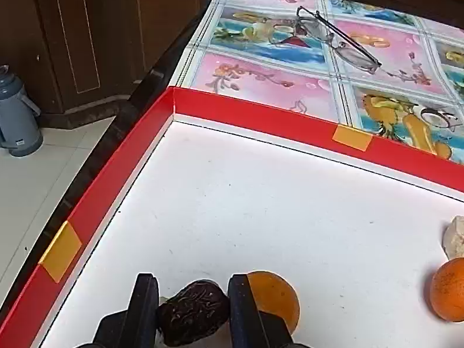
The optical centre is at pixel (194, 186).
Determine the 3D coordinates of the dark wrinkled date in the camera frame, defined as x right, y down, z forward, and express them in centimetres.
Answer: [0.1, 3.9, 11.4]
